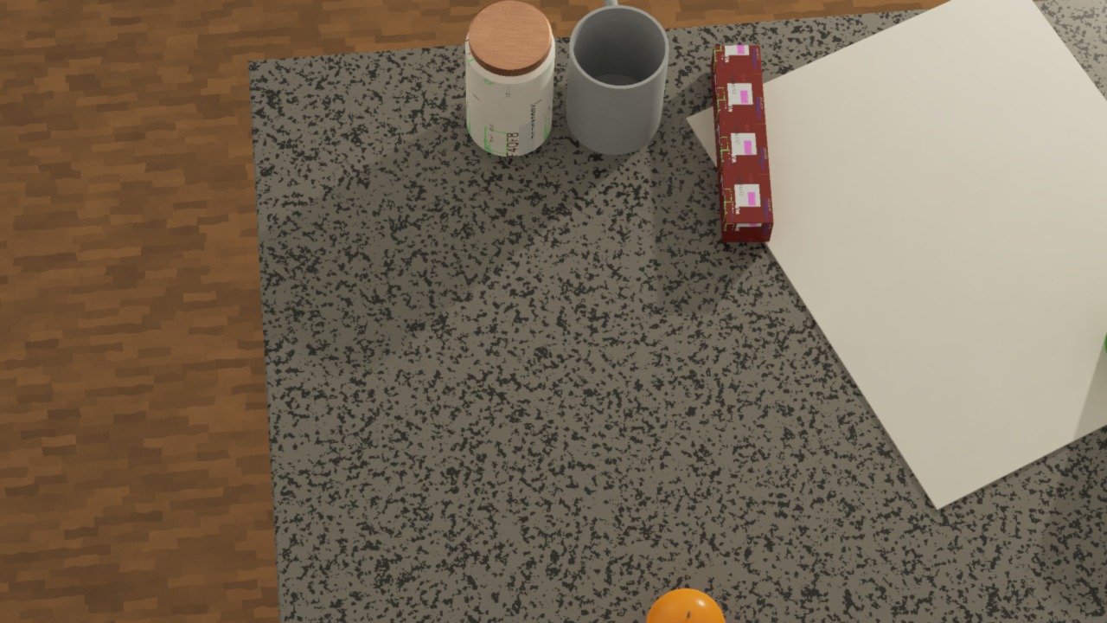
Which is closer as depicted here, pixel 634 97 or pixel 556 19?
pixel 634 97

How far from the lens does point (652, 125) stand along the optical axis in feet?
6.745

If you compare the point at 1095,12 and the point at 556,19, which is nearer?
the point at 1095,12

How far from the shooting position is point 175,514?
2784mm

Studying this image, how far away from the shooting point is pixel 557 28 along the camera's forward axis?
3120mm

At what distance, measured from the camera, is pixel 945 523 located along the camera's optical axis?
1.916m

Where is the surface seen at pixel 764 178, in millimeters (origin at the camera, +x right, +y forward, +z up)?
(186, 2019, 117)

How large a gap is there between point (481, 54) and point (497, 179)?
15.2 centimetres

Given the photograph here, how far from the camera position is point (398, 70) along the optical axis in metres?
2.107

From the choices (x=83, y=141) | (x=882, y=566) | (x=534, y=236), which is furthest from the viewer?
(x=83, y=141)

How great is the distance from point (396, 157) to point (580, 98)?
180mm

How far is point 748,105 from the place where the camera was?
2.053 metres

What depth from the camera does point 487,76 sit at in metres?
1.955

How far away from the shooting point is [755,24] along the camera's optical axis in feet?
7.019

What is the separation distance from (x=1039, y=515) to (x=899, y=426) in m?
0.139

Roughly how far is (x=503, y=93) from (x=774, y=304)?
300 millimetres

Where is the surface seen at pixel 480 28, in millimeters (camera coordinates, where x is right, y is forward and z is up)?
(-62, 1955, 242)

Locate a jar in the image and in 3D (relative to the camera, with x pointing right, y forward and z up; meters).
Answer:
[509,78], at (-0.037, 1.952, 0.199)

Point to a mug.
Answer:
[616, 61]
